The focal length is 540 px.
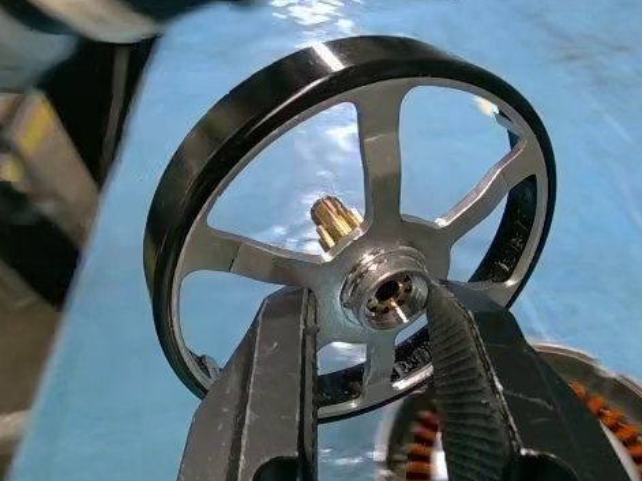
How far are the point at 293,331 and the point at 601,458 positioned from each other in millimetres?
42

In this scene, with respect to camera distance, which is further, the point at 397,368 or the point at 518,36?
the point at 518,36

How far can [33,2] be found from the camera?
150mm

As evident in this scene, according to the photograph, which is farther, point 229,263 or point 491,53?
point 491,53

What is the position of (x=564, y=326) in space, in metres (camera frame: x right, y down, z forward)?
(0.106, 0.038, 0.235)

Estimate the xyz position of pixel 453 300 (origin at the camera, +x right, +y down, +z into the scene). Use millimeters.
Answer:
(21, 10, 87)

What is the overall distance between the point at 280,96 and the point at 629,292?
222 mm

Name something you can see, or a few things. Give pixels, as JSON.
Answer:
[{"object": "spoked rotor", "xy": [357, 213]}]

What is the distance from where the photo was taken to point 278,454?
6.0cm

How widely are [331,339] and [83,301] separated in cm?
22.4

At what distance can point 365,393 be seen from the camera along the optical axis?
0.127 m

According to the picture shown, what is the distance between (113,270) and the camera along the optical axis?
0.305m

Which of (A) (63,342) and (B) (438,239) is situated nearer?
(B) (438,239)

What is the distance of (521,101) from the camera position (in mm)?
100

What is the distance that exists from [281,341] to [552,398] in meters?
0.036

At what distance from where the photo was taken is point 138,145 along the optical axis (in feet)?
1.343

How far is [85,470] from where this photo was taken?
21.5 cm

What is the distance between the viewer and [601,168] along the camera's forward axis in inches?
12.20
